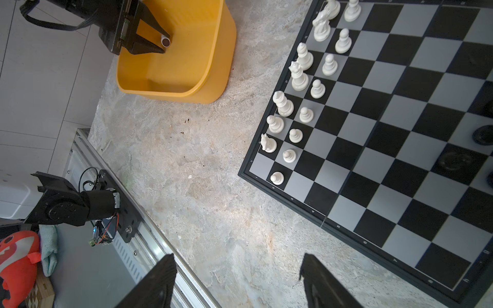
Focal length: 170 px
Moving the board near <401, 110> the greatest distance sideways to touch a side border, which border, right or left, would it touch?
left
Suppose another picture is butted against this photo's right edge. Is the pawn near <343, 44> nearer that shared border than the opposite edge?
yes
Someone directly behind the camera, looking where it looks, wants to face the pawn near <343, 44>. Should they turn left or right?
right
